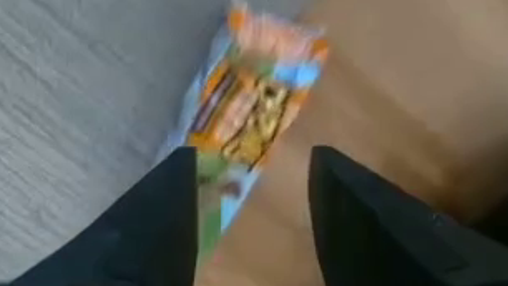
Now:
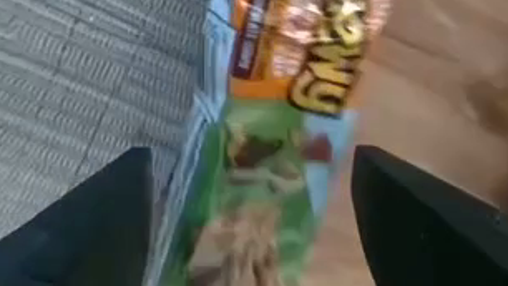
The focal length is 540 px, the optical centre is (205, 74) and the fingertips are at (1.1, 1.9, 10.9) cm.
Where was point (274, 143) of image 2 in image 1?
[205, 178]
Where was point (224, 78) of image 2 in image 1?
[186, 131]
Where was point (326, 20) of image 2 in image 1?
[254, 115]
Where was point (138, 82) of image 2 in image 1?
[136, 114]
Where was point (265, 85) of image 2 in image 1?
[208, 142]
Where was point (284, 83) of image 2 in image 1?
[219, 145]
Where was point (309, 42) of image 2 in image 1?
[240, 126]
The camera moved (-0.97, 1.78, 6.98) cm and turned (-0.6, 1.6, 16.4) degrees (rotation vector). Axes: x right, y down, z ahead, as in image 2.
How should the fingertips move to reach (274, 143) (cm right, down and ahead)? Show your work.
Match in image 1: (205, 178)
Lens distortion: small
Corrected for the turn = (205, 178) rotated by (0.6, -1.6, -16.4) degrees = (219, 170)
Disparity in x = 219 - 274 = -55 px
Pixels from centre = 219 - 205 = 14 px
Depth = (focal length · move right - pixels from centre · move ahead) / disparity = (540 · (-0.97) - 14 · 6.98) / (-55) = (-523.8 - 97.72) / (-55) = -621.52 / (-55) = 11.3 cm
Right of the camera = (x - centre x) · depth / focal length = (274 - 205) · 11.3 / 540 = 1.4 cm
Down from the camera = (y - centre y) · depth / focal length = (143 - 74) · 11.3 / 540 = 1.4 cm
Offset = (right, down, depth) - fingertips = (1.4, 1.4, 11.3) - (1.1, 1.9, 10.9) = (0.3, -0.5, 0.4) cm
Is that point where the fingertips would close? maybe
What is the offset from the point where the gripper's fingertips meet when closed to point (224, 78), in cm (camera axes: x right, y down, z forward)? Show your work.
Match in image 1: (186, 131)
Lens distortion: small
Corrected for the turn = (186, 131) rotated by (0.6, -1.6, -16.4) degrees = (187, 131)
Disparity in y = 131 - 78 = 53 px
Pixels from centre = 131 - 74 = 57 px
Depth = (focal length · move down - pixels from centre · move ahead) / disparity = (540 · 1.78 - 57 · 6.98) / 53 = (961.2 - 397.86) / 53 = 563.34 / 53 = 10.6 cm
Right of the camera = (x - centre x) · depth / focal length = (224 - 205) · 10.6 / 540 = 0.4 cm
Down from the camera = (y - centre y) · depth / focal length = (78 - 74) · 10.6 / 540 = 0.1 cm
Offset = (right, down, depth) - fingertips = (0.4, 0.1, 10.6) - (1.1, 1.9, 10.9) = (-0.7, -1.8, -0.3) cm
Is that point where the fingertips would close? maybe
